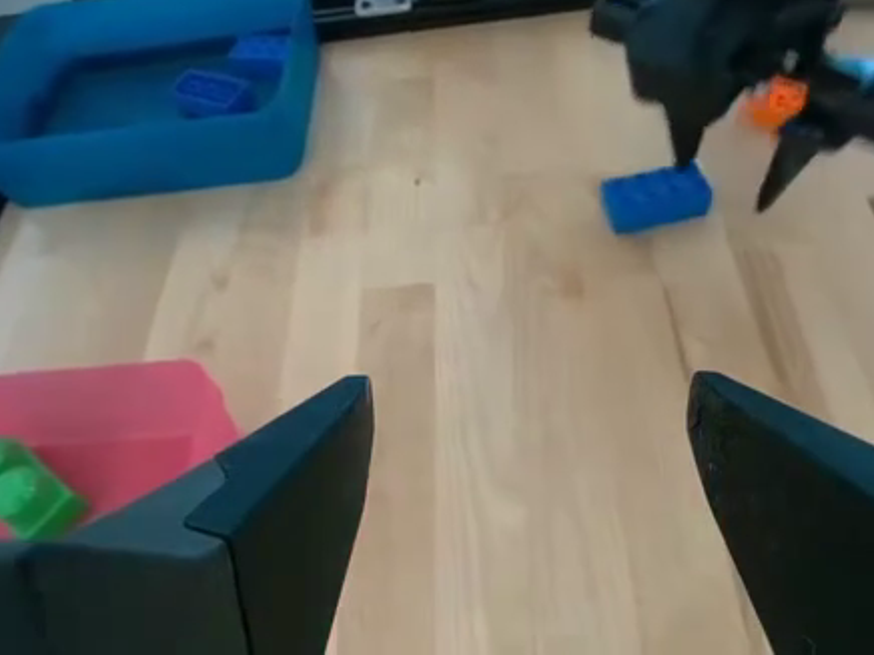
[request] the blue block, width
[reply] 35 mm
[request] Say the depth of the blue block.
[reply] 409 mm
